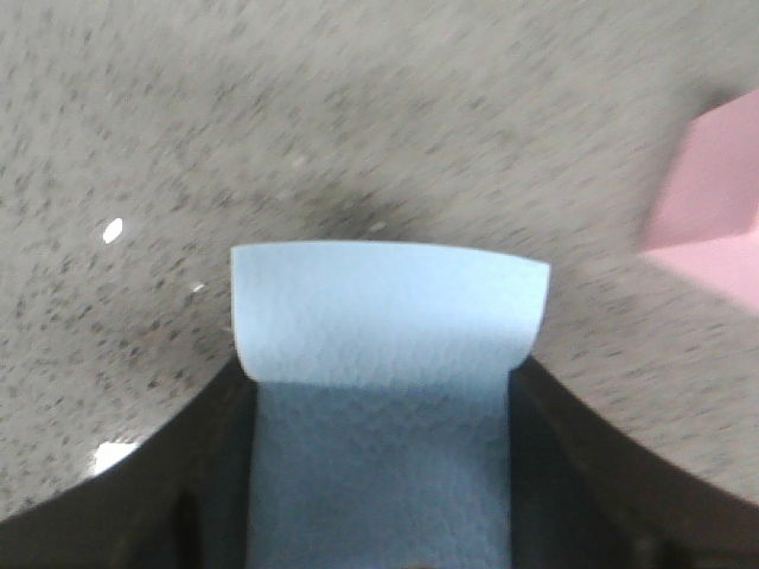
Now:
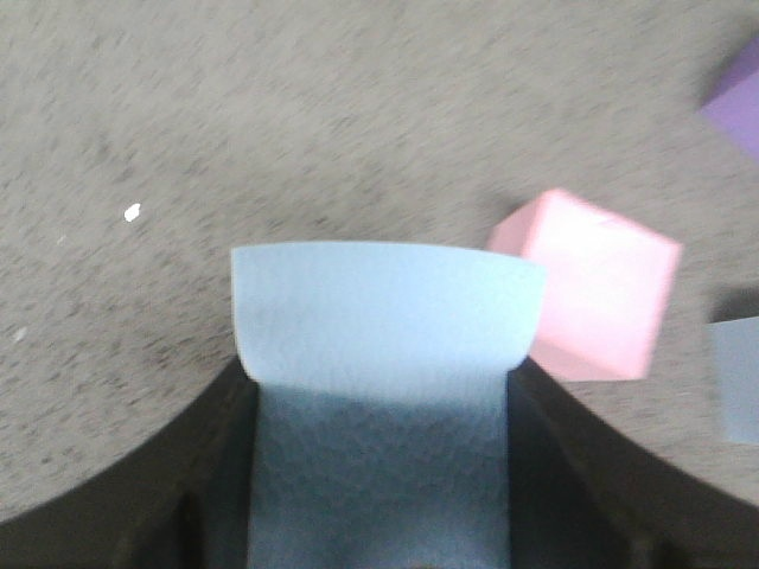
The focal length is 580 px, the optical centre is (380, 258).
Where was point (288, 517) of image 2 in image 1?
moved
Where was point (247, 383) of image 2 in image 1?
on the gripper
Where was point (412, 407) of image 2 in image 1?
moved
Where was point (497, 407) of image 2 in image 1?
moved
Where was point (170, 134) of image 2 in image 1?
out of view
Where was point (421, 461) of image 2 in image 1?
moved
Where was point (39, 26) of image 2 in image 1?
out of view
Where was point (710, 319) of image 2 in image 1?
out of view
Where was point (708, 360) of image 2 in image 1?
out of view
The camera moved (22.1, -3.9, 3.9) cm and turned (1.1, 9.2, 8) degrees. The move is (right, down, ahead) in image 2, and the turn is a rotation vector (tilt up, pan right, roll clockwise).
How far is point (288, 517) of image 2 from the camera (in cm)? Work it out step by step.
In image 1: it moved, so can't triangulate
Depth by eye ≈ 9.6 cm
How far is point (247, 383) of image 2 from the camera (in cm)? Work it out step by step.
In image 1: it moves with the camera, so can't triangulate
Depth by eye ≈ 9.9 cm
